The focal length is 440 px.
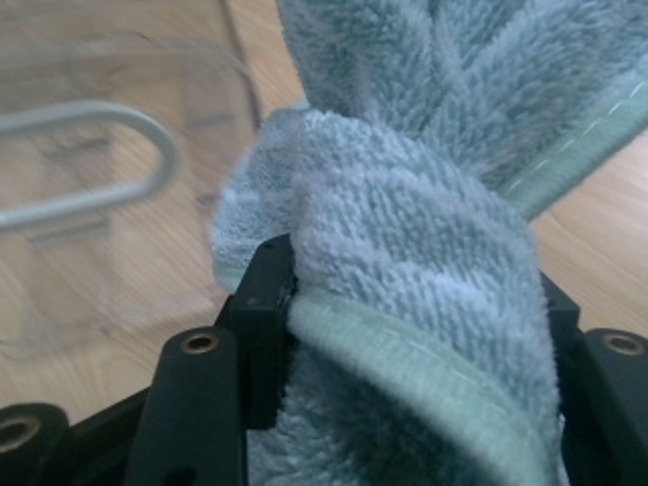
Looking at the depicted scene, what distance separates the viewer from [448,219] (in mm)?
68

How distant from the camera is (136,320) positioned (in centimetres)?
24.0

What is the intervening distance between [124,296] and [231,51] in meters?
0.246

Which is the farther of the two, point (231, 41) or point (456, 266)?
point (231, 41)

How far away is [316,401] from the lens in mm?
76

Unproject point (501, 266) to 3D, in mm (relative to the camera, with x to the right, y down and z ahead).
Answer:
(28, 4, 67)

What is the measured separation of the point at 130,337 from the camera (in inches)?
9.25

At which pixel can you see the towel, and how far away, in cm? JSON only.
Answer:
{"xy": [422, 203], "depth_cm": 6.8}

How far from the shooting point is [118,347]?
9.13 inches

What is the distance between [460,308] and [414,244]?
12 mm

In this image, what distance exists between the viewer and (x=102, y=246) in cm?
27.2

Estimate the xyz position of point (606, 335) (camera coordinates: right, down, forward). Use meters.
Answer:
(0.046, 0.015, 0.070)

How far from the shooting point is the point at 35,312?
0.248m

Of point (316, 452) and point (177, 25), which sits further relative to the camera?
point (177, 25)

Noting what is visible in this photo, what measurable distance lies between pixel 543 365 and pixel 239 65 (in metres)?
0.369

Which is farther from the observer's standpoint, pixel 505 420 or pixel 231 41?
pixel 231 41

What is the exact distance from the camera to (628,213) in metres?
0.259

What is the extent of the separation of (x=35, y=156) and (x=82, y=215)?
78 millimetres
